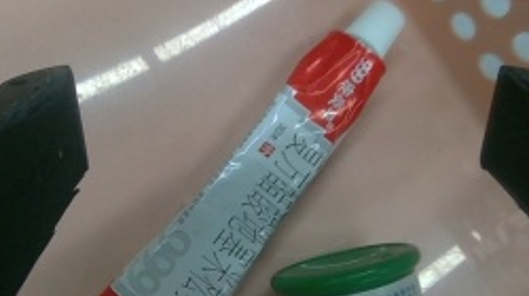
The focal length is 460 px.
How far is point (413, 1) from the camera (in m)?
0.153
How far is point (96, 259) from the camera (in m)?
0.133
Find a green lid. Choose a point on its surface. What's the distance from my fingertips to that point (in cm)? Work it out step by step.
Where the fingertips would meet: pixel (281, 96), depth ≈ 10.8 cm
Green lid: pixel (348, 269), depth ≈ 10.7 cm
Forward = object depth - fingertip depth = 10.7 - 10.8 = -0.1 cm
Right of the fingertips ≈ 1.6 cm
Down from the fingertips ≈ 4.0 cm
Total distance = sqrt(forward^2 + right^2 + down^2) = sqrt((-0.1)^2 + 1.6^2 + 4.0^2) = 4.3 cm
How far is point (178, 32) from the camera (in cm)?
15.1
